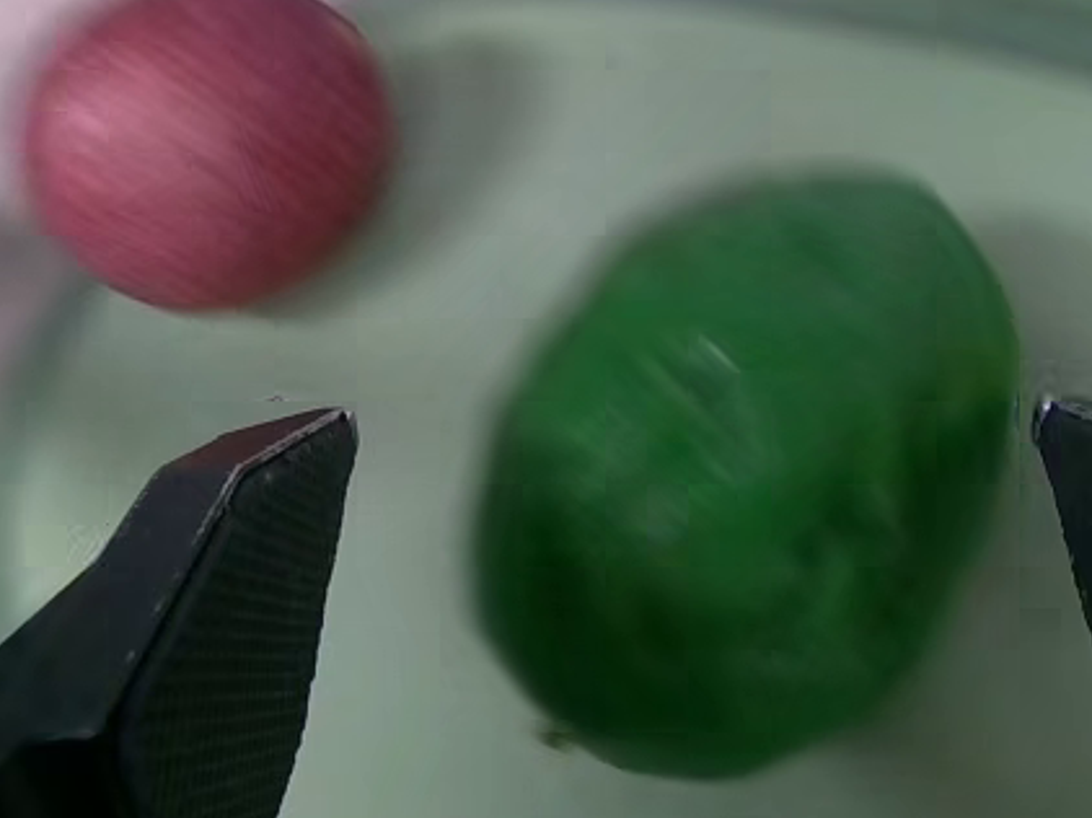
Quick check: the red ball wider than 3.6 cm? yep
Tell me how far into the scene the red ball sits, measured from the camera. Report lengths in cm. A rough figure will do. Its depth is about 16 cm.
